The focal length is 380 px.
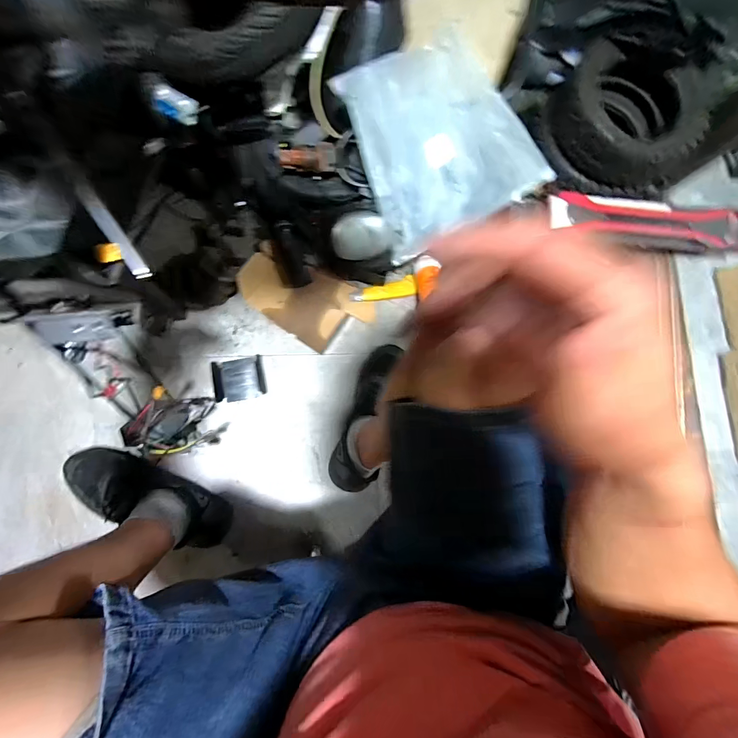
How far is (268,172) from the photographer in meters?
0.741

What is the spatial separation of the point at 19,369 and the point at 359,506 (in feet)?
2.162

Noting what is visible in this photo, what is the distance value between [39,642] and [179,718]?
0.121 meters

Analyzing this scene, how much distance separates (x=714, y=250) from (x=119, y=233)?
1.046 meters

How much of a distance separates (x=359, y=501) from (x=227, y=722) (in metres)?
0.426

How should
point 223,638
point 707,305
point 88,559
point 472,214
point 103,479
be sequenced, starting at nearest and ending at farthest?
1. point 223,638
2. point 88,559
3. point 103,479
4. point 472,214
5. point 707,305

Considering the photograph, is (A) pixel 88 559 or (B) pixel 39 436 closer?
(A) pixel 88 559

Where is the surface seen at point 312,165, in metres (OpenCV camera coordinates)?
(-0.106, -0.381, 0.709)

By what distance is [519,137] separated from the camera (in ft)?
2.158

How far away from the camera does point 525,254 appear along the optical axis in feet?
0.500

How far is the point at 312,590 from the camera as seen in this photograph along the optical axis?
0.430 meters

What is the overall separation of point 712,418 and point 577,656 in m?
0.679

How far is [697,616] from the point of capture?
0.244m

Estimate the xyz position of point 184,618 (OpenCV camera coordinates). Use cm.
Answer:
(-16.3, 22.0, 33.4)

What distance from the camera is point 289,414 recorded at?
2.448ft

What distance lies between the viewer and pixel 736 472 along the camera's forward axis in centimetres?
76.0

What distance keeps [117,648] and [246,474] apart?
0.446m

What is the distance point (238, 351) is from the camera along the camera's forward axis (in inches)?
28.98

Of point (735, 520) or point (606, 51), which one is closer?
point (606, 51)

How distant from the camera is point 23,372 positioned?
671 mm

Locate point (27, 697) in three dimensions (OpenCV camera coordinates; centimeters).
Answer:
(-23.0, 22.1, 25.4)

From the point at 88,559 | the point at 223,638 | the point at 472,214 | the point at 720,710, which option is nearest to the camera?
the point at 720,710

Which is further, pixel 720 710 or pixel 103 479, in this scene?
pixel 103 479
